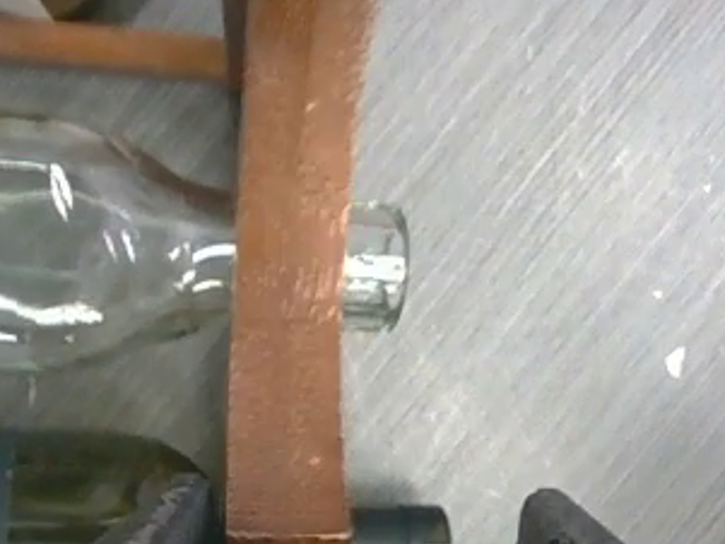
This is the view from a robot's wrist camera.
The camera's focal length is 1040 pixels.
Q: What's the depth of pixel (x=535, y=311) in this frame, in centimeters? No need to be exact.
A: 39 centimeters
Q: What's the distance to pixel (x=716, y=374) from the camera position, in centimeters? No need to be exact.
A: 40 centimeters
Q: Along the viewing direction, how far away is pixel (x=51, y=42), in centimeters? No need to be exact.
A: 35 centimeters
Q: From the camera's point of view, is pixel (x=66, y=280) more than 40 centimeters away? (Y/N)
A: N
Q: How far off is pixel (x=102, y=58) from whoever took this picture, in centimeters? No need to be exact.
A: 35 centimeters
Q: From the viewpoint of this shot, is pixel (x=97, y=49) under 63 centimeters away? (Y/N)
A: Y
